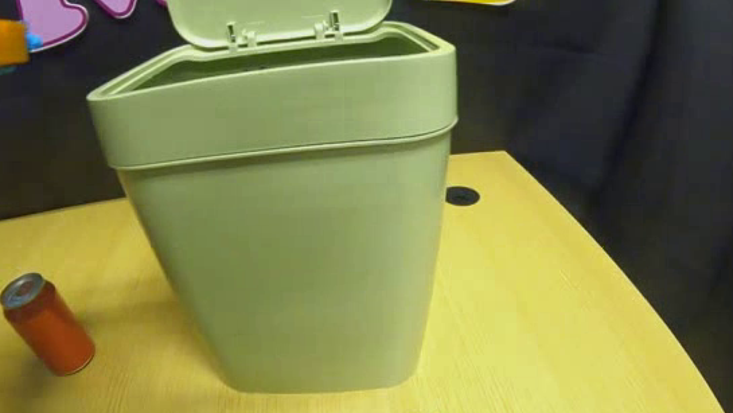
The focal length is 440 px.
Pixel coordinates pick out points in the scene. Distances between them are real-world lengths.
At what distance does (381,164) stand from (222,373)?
0.242 m

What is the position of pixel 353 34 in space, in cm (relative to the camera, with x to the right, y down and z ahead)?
(-0.7, -16.8, 34.8)

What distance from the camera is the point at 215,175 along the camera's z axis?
0.205 meters

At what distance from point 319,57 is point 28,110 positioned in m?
0.445

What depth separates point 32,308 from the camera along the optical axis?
0.287 meters

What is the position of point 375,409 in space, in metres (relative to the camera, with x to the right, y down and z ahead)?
(0.012, 0.181, 0.310)

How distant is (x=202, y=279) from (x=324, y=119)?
13.7cm

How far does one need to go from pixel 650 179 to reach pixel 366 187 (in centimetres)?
65.3

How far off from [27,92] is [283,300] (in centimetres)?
51.2

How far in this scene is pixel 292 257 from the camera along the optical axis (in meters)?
0.240

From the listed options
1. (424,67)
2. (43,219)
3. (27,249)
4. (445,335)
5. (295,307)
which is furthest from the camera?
(43,219)

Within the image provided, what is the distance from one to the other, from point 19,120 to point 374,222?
57.7 cm

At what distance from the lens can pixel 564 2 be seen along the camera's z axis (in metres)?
0.504

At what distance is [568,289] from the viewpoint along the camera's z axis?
42.1 centimetres

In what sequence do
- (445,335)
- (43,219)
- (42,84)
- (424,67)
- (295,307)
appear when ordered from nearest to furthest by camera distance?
(424,67)
(295,307)
(445,335)
(42,84)
(43,219)

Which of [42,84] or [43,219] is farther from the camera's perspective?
[43,219]

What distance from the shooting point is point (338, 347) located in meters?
0.289

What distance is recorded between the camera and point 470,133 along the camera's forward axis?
656 mm

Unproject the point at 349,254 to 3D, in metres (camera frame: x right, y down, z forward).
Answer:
(-0.009, 0.030, 0.241)

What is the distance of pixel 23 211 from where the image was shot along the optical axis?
60.8cm

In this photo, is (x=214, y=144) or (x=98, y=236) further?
(x=98, y=236)

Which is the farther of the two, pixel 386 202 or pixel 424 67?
pixel 386 202

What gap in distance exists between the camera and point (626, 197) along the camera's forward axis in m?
0.689
